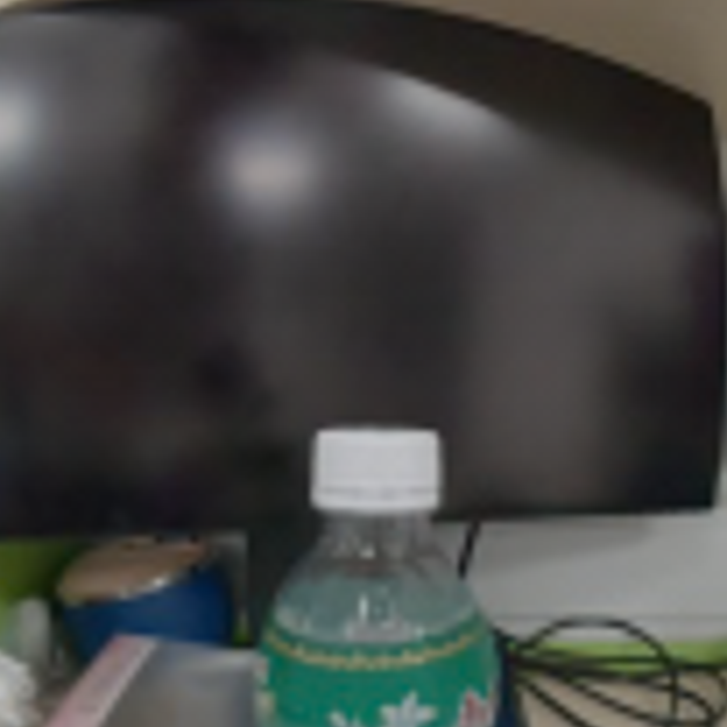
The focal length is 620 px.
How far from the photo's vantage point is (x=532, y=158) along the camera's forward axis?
356 millimetres

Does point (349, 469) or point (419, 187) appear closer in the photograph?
point (349, 469)

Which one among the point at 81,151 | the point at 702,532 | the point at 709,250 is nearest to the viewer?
the point at 81,151

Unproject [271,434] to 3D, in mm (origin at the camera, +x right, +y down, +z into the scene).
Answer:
(-48, 36, 323)

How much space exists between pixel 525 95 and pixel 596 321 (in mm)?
150

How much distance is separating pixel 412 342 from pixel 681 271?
0.200 meters

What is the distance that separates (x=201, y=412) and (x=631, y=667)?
14.91 inches

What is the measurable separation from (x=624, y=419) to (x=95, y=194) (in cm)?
33.7

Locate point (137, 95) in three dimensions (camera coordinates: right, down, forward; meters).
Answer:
(-0.120, -0.157, 0.304)

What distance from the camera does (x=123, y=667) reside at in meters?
0.307

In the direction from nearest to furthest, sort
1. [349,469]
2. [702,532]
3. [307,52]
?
[349,469]
[307,52]
[702,532]

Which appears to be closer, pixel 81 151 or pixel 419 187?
pixel 81 151

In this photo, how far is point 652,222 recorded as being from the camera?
14.75 inches

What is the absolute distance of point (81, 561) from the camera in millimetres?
409

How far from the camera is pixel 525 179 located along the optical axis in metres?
0.354

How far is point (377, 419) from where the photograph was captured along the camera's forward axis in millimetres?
336

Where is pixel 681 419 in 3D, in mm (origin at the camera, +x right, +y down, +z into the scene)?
(215, 27, 381)

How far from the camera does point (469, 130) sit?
0.347m

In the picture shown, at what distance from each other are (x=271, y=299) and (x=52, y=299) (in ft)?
0.380

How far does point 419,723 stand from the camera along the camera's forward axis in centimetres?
11.3

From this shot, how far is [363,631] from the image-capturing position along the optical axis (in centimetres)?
12.1

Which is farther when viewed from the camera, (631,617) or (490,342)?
(631,617)

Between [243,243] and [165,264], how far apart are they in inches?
1.63
